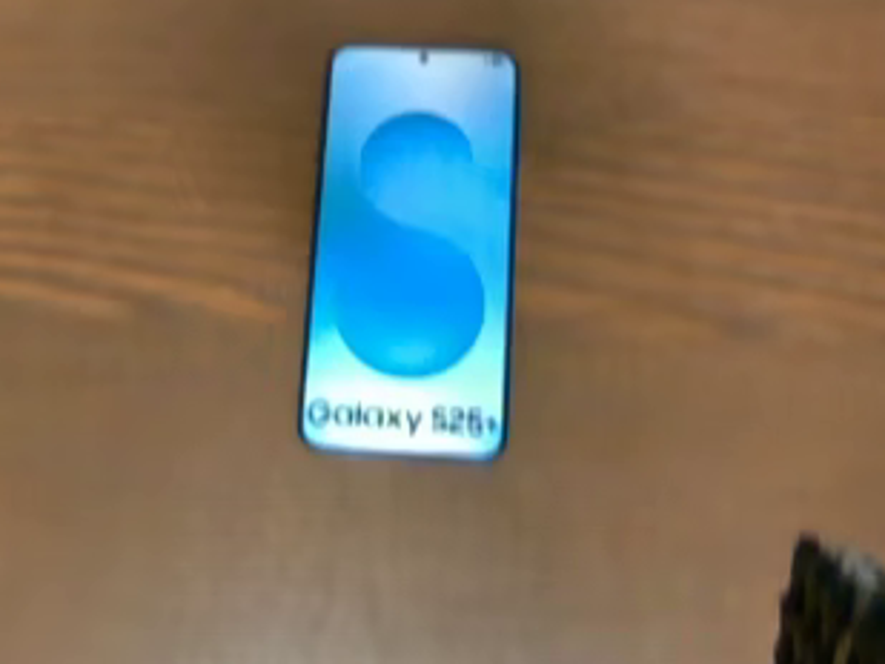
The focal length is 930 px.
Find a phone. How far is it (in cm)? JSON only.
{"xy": [402, 396], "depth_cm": 33.6}
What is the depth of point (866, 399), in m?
0.34
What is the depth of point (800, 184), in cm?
35.5
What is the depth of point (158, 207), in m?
0.36
